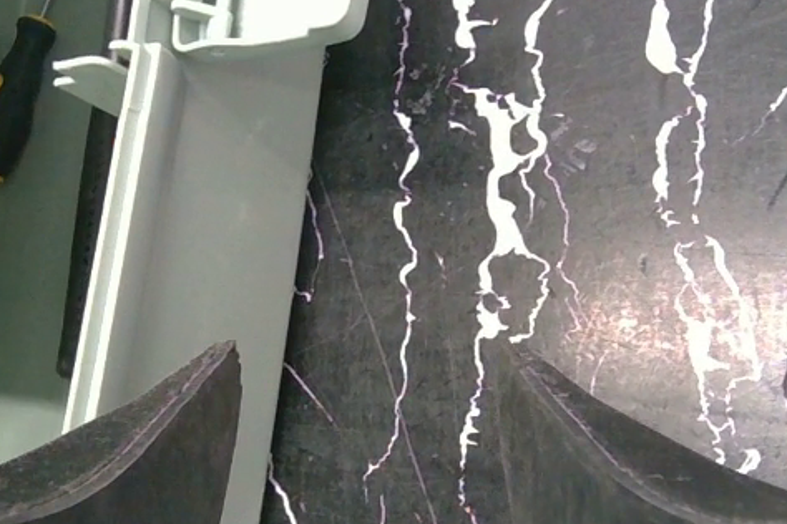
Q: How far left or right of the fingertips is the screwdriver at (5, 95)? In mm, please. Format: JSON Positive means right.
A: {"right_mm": -155}
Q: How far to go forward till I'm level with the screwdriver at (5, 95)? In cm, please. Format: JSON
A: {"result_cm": 17.5}
